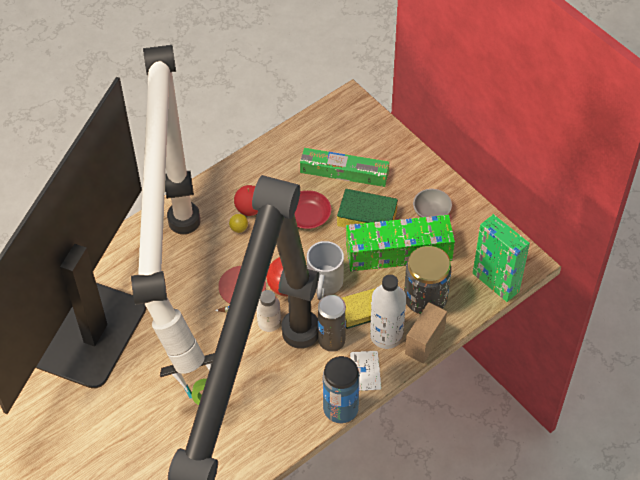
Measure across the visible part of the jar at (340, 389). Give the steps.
True size ≈ 6.4 cm
Endpoints: (323, 389), (358, 389)
Apparent size = 358 - 323 = 35 px
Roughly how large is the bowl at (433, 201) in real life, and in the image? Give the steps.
True size ≈ 7.8 cm
Endpoints: (413, 204), (450, 200)
Apparent size = sqrt((450 - 413)^2 + (204 - 200)^2) = 37 px
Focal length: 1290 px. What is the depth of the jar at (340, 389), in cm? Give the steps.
Distance = focal length * true size / apparent size = 1290 * 6.4 / 35 = 235.9 cm
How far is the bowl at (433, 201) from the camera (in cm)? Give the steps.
Distance = focal length * true size / apparent size = 1290 * 7.8 / 37 = 271.9 cm
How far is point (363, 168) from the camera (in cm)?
277.0
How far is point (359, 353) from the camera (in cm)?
255.1
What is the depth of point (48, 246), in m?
2.268
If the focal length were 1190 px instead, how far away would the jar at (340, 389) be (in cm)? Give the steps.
Distance = focal length * true size / apparent size = 1190 * 6.4 / 35 = 217.6 cm
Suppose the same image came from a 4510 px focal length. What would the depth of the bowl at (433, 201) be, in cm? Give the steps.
Distance = focal length * true size / apparent size = 4510 * 7.8 / 37 = 950.8 cm
